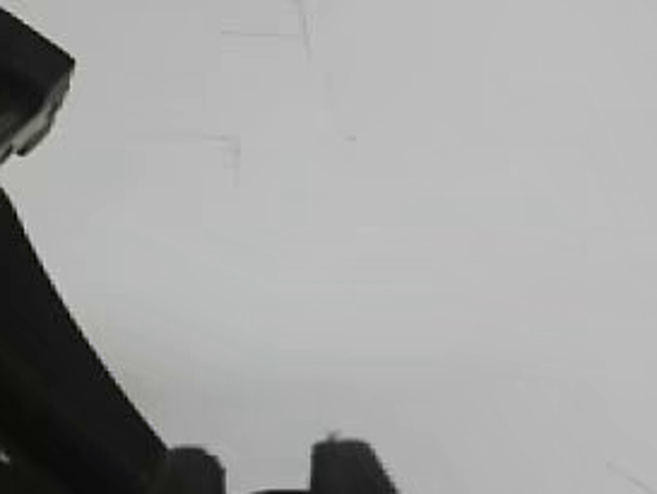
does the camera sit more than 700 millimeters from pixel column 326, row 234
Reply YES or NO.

NO

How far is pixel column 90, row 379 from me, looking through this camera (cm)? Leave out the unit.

13.5

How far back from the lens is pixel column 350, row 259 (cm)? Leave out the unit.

40.5

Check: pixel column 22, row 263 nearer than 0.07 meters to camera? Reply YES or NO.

NO

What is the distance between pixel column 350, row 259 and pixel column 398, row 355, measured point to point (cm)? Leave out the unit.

3.8

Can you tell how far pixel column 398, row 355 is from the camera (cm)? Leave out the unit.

39.1

